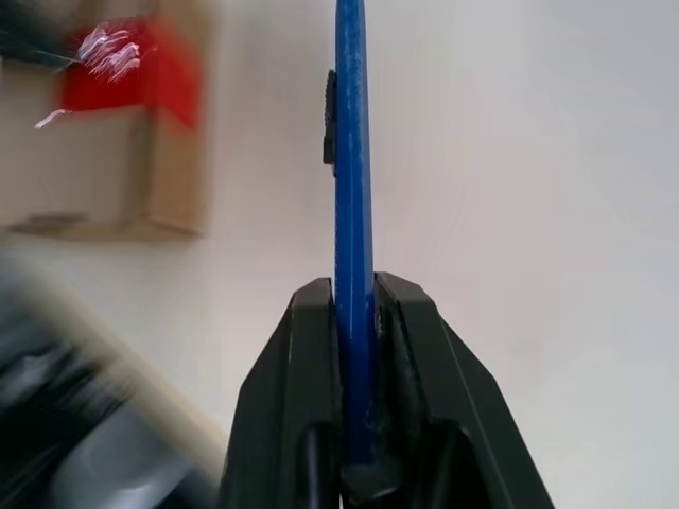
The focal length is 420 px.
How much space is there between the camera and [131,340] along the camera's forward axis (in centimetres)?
24.5

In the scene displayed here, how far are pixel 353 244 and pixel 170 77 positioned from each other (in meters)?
0.19

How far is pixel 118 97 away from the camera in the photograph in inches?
8.24

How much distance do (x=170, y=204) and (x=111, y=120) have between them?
0.05m

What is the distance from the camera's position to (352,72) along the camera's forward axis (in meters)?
0.09

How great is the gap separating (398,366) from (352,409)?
0.01 metres

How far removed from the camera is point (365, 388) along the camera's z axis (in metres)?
0.07

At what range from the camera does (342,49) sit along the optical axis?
3.76 inches

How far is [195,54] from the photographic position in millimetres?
243

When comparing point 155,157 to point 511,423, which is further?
point 155,157

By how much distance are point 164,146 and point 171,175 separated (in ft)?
0.05

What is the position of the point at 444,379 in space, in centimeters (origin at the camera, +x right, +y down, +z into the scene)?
(1.6, 1.9, 6.1)

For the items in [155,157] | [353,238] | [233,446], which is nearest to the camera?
[233,446]

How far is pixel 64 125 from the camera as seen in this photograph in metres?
0.21

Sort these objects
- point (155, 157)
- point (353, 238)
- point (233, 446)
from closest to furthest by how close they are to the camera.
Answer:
point (233, 446) < point (353, 238) < point (155, 157)

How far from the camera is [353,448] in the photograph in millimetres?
67

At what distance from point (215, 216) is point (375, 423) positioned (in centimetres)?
19.5

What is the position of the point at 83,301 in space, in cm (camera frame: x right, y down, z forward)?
(-15.5, 3.1, 25.6)

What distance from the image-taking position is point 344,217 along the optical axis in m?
0.08

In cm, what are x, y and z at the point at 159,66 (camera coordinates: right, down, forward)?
(-8.8, -9.4, 21.1)

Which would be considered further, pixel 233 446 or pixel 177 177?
pixel 177 177

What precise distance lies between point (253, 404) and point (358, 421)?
1.8 centimetres

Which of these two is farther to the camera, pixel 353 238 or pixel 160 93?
pixel 160 93
